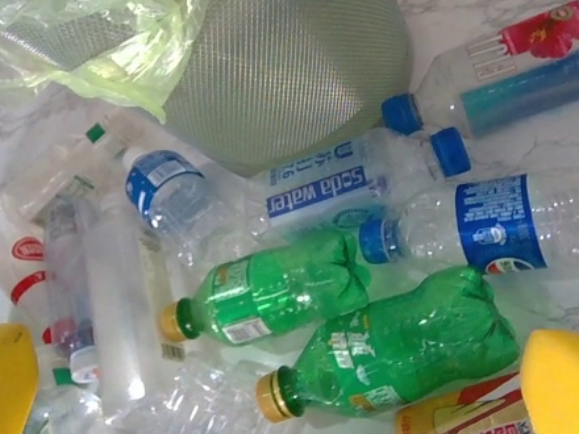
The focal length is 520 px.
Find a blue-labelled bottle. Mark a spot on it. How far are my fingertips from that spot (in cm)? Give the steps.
Where the fingertips would meet: at (279, 354), depth ~ 9.3 cm
Blue-labelled bottle: at (573, 51), depth ~ 31.8 cm
Forward = object depth - fingertip depth = 31.8 - 9.3 = 22.5 cm
Right of the fingertips ~ 18.3 cm
Down from the fingertips ~ -9.9 cm
Straight-line distance = sqrt(forward**2 + right**2 + down**2) = sqrt(22.5**2 + 18.3**2 + (-9.9)**2) = 30.6 cm
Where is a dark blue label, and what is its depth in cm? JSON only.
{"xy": [570, 78], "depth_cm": 32.9}
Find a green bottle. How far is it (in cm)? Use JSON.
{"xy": [374, 359], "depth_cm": 29.1}
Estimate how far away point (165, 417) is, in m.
0.373
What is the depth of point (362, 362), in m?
0.293
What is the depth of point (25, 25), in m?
0.221
